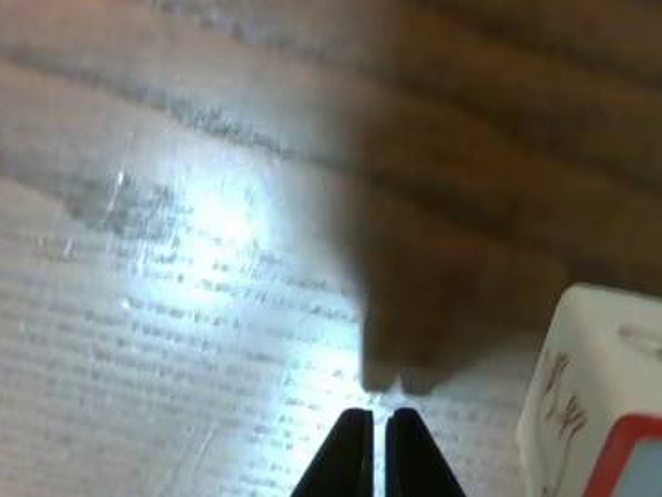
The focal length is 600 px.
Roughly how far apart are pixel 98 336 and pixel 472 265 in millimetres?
66

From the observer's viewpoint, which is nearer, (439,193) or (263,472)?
(439,193)

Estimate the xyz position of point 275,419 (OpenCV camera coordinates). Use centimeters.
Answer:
(-1.0, 3.1, 10.9)

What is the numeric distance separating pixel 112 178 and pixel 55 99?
0.014 m

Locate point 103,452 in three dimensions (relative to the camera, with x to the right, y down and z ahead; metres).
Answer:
(-0.044, 0.039, 0.119)

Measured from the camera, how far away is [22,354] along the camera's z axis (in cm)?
11.2

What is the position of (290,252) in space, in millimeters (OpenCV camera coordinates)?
(-6, 1, 95)

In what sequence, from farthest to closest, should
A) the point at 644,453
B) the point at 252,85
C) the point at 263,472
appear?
the point at 263,472 → the point at 252,85 → the point at 644,453

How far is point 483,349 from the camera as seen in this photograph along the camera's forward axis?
97mm

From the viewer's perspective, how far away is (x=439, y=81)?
8.1 centimetres

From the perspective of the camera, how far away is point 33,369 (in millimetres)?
113

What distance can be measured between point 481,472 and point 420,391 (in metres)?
0.021

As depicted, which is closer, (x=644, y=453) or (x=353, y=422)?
(x=644, y=453)

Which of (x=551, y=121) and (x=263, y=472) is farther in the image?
(x=263, y=472)

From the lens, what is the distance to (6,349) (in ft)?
0.369

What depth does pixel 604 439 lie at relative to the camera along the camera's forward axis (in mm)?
65

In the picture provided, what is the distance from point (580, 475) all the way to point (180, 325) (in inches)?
2.62

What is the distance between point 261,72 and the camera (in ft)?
0.276

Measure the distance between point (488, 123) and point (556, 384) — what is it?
38mm

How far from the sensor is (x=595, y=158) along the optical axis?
0.082 meters

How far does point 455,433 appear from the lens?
0.344 ft

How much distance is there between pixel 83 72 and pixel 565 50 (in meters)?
0.068

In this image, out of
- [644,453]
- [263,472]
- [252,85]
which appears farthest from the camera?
[263,472]
